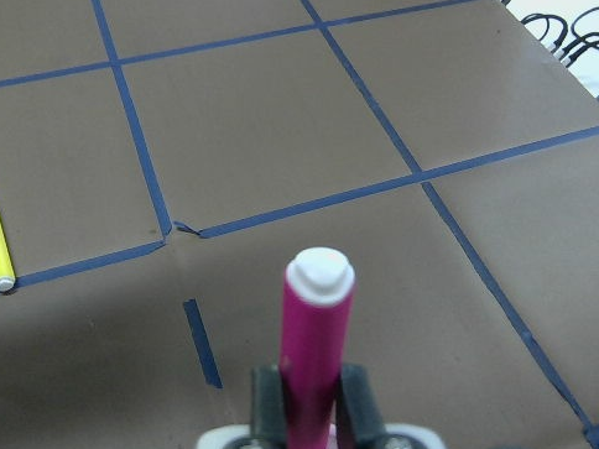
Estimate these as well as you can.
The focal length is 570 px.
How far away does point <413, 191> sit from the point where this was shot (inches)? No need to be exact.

Around 21 in.

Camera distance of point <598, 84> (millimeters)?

Around 728 mm.

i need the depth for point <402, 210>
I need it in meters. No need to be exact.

Around 0.52 m.

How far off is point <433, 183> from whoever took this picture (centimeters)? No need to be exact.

Around 54 cm.

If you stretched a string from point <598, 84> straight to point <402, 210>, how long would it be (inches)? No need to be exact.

Around 15 in.

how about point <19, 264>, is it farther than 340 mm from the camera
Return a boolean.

True

